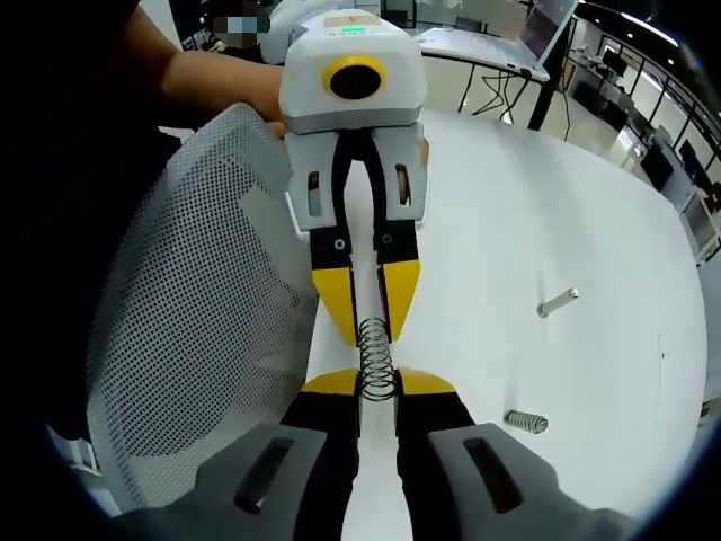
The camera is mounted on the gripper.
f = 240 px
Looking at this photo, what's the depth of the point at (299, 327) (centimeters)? That's 30.6 centimeters.
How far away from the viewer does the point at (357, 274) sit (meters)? Close to 0.245 meters.
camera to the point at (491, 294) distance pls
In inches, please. Looks like 8.8 inches.
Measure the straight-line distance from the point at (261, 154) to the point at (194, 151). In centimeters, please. roughly 7.1 centimeters
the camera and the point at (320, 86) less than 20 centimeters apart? Yep.
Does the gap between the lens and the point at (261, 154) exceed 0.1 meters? Yep.
